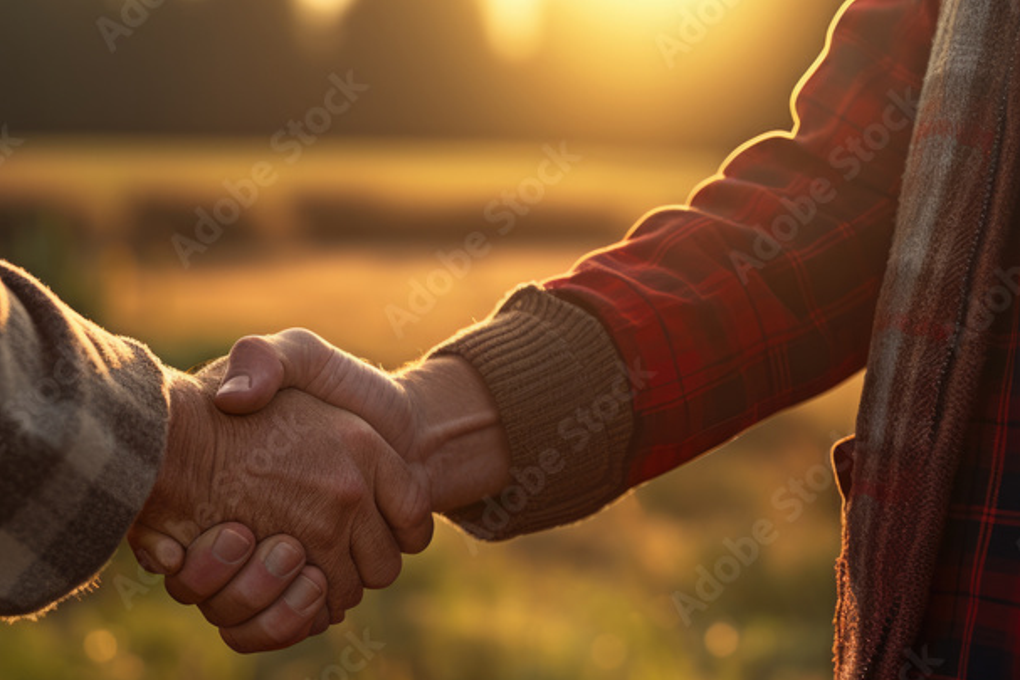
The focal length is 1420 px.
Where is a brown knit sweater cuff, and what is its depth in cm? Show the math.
Position in the image: (550, 413)
Edge pixels: (543, 289), (553, 524)
Apparent size = sqrt((553 - 543)**2 + (524 - 289)**2) = 235 px
Physical size ~ 10.0 cm
Depth = focal length * physical size / apparent size = 1420 * 10.0 / 235 = 60.4 cm
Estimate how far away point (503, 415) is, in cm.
60.5
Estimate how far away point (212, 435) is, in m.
0.557
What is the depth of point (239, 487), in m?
0.570
